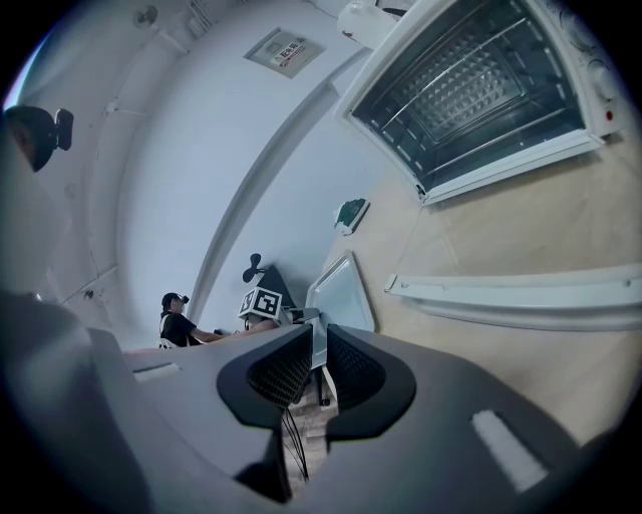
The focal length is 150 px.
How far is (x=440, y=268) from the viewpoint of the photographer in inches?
7.57

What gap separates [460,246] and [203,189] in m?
1.54

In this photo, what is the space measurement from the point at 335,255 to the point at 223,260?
1346 millimetres

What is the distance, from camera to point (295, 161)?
1.11 metres

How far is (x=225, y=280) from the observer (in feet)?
4.88

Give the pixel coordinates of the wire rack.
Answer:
(466,85)

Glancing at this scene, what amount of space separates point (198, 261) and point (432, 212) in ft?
5.84

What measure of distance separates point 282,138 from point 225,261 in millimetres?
1270

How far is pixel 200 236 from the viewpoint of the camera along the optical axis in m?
1.17

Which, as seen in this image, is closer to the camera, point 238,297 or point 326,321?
point 326,321

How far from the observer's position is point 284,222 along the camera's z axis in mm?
1287

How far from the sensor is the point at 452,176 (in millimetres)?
216

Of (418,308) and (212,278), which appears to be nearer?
(418,308)

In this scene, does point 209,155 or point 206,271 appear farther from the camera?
point 206,271

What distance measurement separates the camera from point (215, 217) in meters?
1.11

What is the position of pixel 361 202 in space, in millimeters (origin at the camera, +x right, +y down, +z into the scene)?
(156, -201, 584)

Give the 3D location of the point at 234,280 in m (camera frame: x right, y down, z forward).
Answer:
(-0.953, 0.305, 1.492)

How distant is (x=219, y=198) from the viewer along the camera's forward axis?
1056 mm
